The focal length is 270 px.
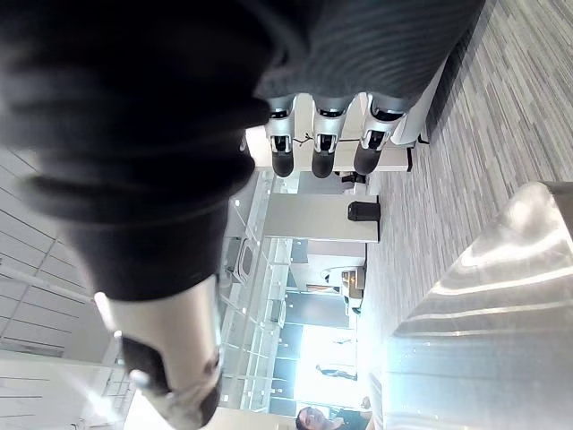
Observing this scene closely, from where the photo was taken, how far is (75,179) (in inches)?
2.04

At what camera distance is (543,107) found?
702 mm

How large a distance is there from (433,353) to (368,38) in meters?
0.31

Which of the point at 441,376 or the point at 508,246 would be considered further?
the point at 441,376

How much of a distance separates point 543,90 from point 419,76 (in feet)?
3.15

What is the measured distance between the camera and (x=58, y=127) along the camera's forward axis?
47mm

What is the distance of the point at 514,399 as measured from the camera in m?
0.14

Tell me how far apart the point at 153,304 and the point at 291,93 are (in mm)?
74

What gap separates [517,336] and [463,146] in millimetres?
1110

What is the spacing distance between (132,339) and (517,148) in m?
1.09

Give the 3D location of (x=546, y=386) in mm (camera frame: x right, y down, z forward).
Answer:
(123, 74, 120)

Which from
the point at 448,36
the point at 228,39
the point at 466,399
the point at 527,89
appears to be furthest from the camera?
the point at 527,89

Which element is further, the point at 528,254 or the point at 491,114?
the point at 491,114

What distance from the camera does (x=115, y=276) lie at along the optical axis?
0.200 ft

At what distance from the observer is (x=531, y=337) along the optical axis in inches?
5.18

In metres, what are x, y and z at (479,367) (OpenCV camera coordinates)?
(0.137, 0.097, 0.183)

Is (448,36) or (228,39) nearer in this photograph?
(228,39)

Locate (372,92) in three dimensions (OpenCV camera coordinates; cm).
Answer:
(3.1, -4.4, 8.9)

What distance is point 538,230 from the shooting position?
12.4 cm

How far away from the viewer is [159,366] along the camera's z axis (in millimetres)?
71

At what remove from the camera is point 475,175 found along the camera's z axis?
96.0 centimetres

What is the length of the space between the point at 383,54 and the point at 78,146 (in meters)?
0.07

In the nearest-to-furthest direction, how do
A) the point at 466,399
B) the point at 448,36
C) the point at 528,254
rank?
the point at 448,36 → the point at 528,254 → the point at 466,399
